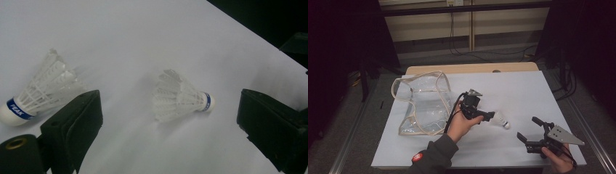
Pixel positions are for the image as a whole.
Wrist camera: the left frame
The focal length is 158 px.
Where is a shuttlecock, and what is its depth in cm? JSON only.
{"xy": [34, 95], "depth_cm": 15.3}
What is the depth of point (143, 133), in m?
0.187
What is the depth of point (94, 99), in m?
0.080
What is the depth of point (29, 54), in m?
0.204
